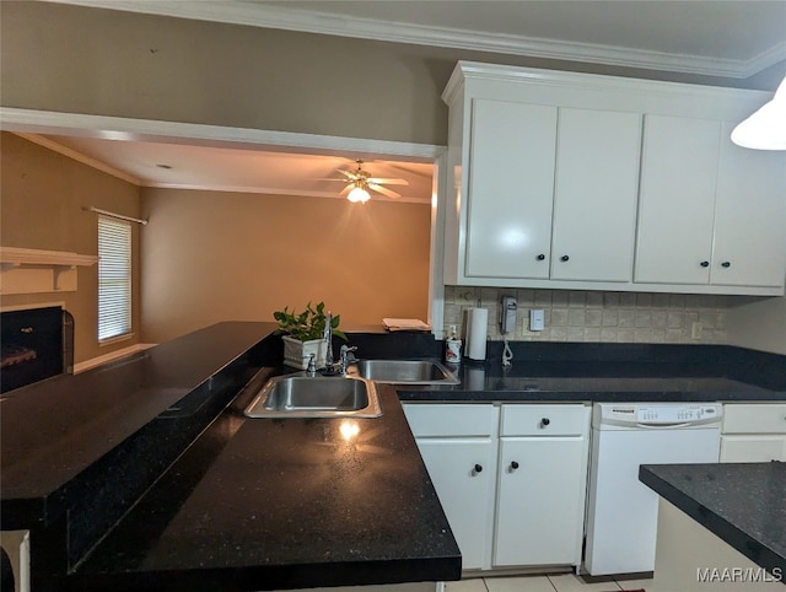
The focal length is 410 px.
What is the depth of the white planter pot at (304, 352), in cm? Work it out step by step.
Edge pixels: (283, 352), (326, 352)
True size ≈ 21.5 cm
Apparent size = 326 - 283 = 43 px
Distance = focal length · true size / apparent size = 410 · 21.5 / 43 = 205.0 cm
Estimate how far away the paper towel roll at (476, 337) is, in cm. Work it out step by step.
Edge pixels: (478, 307), (474, 360)
True size ≈ 29.6 cm
Apparent size = √((478 - 474)² + (360 - 307)²) = 53 px
Distance = focal length · true size / apparent size = 410 · 29.6 / 53 = 229.0 cm
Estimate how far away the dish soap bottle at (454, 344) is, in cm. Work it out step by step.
Edge pixels: (454, 324), (452, 364)
True size ≈ 21.9 cm
Apparent size = √((454 - 452)² + (364 - 324)²) = 40 px
Distance = focal length · true size / apparent size = 410 · 21.9 / 40 = 224.5 cm
